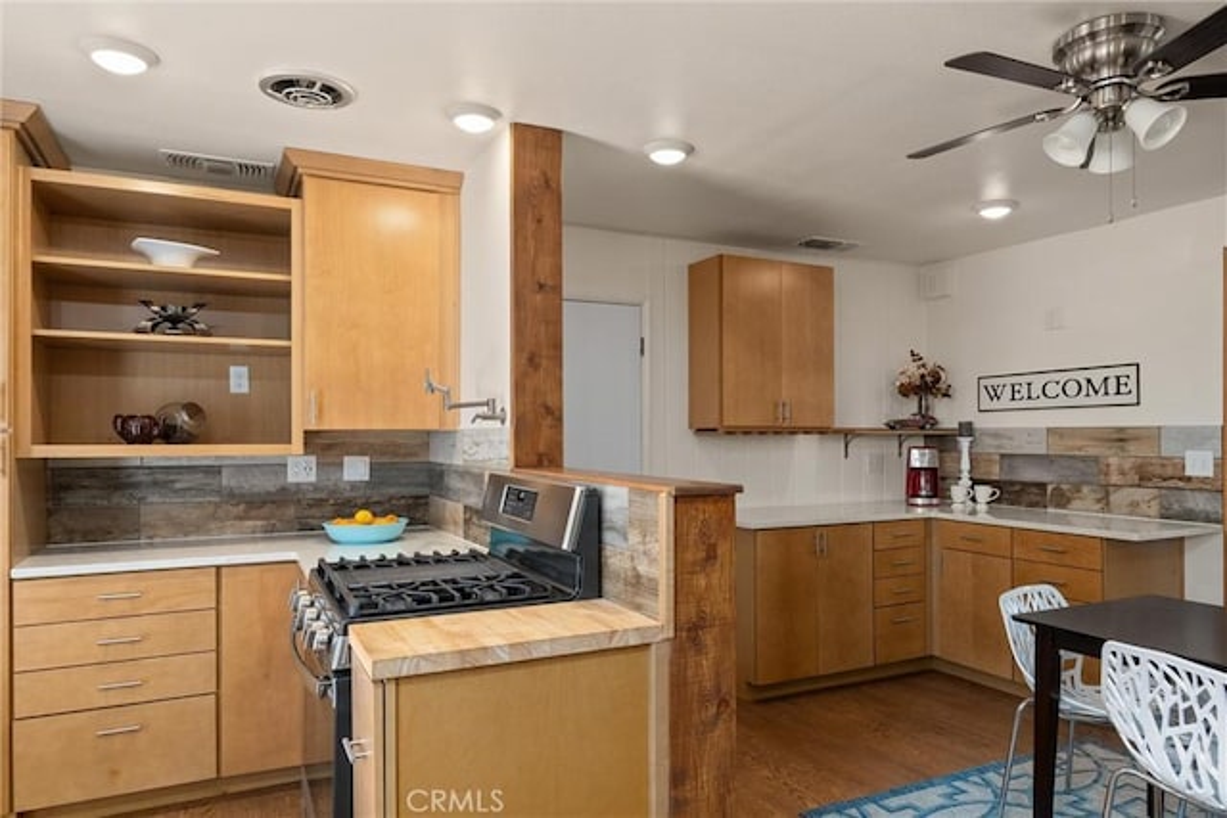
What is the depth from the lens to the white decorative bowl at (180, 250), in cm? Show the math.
Edges: (131, 242), (219, 255)
Real size across the line of sight ≈ 32.3 cm
Apparent size = √((219 − 131)² + (255 − 242)²) = 89 px
Focal length ≈ 790 px
Distance from the camera = focal length × real size ÷ apparent size = 790 × 32.3 ÷ 89 = 286.7 cm
